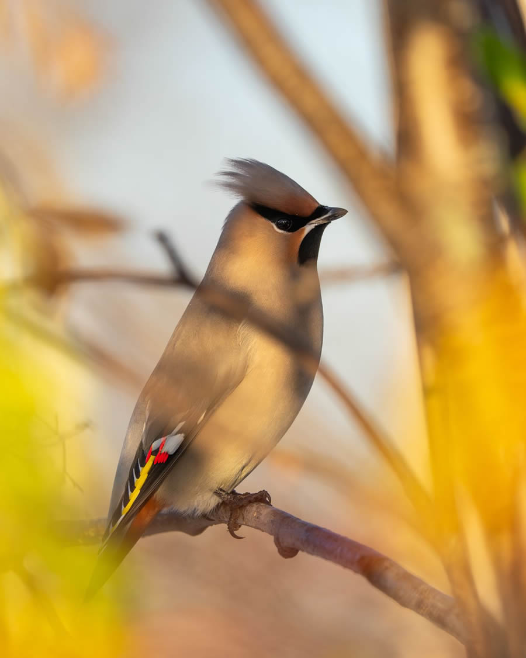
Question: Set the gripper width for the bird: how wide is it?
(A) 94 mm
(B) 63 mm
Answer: B

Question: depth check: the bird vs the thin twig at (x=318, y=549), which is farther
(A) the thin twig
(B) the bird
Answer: B

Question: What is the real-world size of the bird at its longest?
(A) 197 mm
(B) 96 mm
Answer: A

